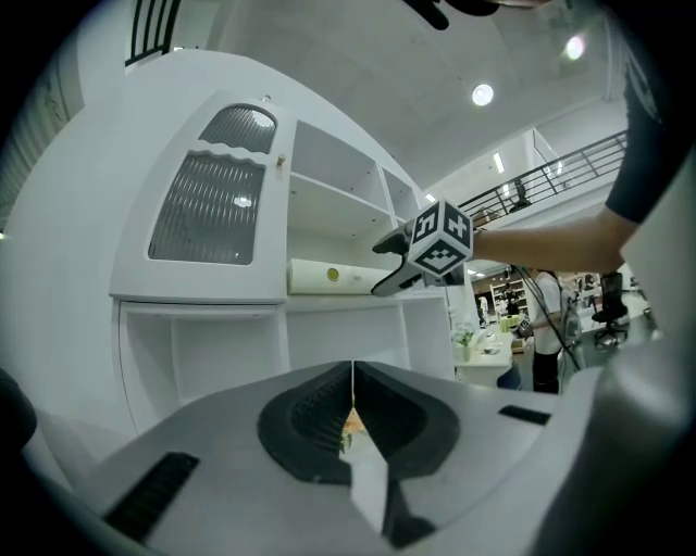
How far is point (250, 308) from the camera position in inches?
9.69

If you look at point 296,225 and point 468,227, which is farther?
point 296,225

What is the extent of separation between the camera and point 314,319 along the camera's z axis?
1.851ft

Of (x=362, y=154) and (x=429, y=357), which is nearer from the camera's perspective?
(x=362, y=154)

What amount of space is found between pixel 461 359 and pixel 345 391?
142.4 cm

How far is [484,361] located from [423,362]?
0.658 meters

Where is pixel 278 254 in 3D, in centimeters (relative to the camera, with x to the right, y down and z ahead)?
(-13.1, -4.4, 28.6)

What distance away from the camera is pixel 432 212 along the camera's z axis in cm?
20.4

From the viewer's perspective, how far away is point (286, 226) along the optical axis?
1.013 feet

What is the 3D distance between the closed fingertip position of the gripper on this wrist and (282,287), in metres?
0.211

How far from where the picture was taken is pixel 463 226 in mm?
192

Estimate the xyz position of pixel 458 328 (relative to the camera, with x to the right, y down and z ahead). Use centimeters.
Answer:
(79.9, 37.0, 105.8)

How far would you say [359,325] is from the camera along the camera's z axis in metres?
0.679

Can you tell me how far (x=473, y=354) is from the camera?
109.5 cm

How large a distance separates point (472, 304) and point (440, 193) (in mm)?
4877

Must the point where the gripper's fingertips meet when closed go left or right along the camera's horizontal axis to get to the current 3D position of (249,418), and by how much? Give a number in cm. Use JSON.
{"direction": "left", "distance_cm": 4.5}

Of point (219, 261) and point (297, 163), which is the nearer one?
point (219, 261)

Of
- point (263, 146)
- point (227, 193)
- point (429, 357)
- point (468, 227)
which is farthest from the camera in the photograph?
point (429, 357)

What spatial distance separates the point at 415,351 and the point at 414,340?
0.195 ft

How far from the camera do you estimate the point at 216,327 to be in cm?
36.5

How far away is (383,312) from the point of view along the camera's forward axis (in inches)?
31.08

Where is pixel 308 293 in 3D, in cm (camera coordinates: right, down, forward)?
(-8.1, 3.0, 31.2)

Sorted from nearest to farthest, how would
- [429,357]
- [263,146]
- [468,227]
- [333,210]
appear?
[468,227]
[263,146]
[333,210]
[429,357]

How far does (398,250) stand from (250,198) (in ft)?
1.063

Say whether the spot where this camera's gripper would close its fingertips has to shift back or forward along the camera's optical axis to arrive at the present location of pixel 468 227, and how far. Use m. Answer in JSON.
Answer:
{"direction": "forward", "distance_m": 0.085}

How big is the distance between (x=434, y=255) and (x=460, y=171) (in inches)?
257.73

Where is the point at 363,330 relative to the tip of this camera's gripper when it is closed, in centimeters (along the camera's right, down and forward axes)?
(5.1, 17.2, 57.7)
